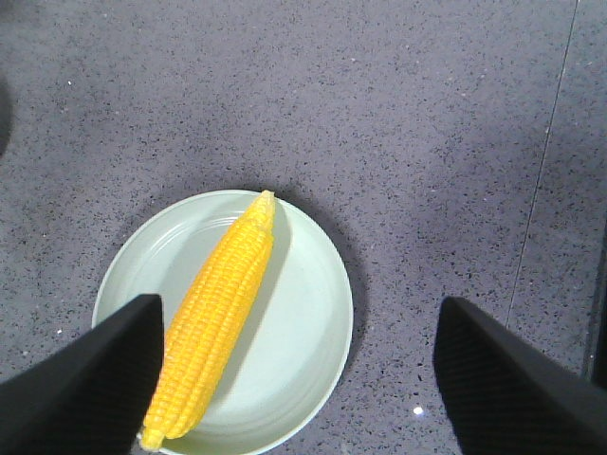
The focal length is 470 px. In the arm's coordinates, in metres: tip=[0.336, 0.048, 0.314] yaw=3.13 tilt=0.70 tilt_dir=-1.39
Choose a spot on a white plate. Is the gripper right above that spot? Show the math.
White plate: pixel (283, 370)
Where the gripper would land: (343, 355)
Offset right in the image: about -0.046 m
Offset up in the image: about -0.011 m
Image right, in the arm's axes = (cos(yaw), sin(yaw)) = (cos(3.13), sin(3.13)) = (-1.000, 0.012)
Image up, in the arm's axes = (-sin(yaw), cos(yaw)) = (-0.012, -1.000)
Move = offset right * image right + offset up * image up = -0.046 * (-1.000, 0.012) + (-0.011) * (-0.012, -1.000) = (0.046, 0.010) m
New position = tip + move = (0.336, 0.048) + (0.046, 0.010) = (0.382, 0.058) m
Distance to move = sqrt(0.046^2 + 0.010^2) = 0.047 m
Lined up (within 0.02 m)? 0.047 >= 0.02, so no
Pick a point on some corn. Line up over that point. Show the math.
Corn: pixel (203, 332)
Where the gripper would land: (343, 355)
Offset right in the image: about -0.093 m
Offset up in the image: about 0.013 m
Image right, in the arm's axes = (cos(yaw), sin(yaw)) = (cos(3.13), sin(3.13)) = (-1.000, 0.012)
Image up, in the arm's axes = (-sin(yaw), cos(yaw)) = (-0.012, -1.000)
Move = offset right * image right + offset up * image up = -0.093 * (-1.000, 0.012) + 0.013 * (-0.012, -1.000) = (0.093, -0.014) m
New position = tip + move = (0.336, 0.048) + (0.093, -0.014) = (0.429, 0.034) m
Distance to move = sqrt(0.093^2 + (-0.014)^2) = 0.094 m
Lined up before the move (within 0.02 m)? 0.094 >= 0.02, so no
